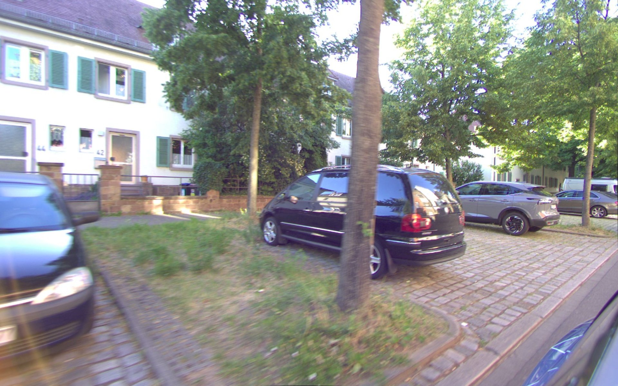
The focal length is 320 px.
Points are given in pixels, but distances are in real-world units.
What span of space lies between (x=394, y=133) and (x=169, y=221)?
11.2m

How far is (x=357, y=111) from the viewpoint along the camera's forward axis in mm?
2952

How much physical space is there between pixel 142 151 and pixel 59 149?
9.56ft

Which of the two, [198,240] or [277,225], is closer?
[198,240]

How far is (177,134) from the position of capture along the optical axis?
15.1 m

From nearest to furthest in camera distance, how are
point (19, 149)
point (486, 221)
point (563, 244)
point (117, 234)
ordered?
1. point (117, 234)
2. point (563, 244)
3. point (486, 221)
4. point (19, 149)

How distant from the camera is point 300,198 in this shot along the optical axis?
249 inches

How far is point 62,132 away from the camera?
12489 mm

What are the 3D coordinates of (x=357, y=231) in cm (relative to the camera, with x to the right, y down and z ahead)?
(87, 67, 528)

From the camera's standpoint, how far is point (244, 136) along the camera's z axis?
10727 millimetres

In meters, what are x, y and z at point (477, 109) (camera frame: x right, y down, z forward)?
(8.29, -3.70, 15.33)

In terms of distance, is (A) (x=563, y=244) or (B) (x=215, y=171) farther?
(B) (x=215, y=171)

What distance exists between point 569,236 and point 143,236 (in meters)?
11.6

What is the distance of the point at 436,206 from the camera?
477 centimetres

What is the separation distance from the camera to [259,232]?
774cm

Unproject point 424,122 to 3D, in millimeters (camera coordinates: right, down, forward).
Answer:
(6278, -3411, 16818)

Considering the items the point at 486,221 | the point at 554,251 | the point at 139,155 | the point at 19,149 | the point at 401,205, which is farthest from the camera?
the point at 139,155

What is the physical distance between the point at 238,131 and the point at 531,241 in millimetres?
9808

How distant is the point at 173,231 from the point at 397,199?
16.3 feet

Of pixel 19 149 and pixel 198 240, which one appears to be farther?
pixel 19 149

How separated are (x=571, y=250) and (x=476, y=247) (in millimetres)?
2209

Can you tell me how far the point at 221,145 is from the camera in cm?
1342

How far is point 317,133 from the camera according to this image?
45.9 feet
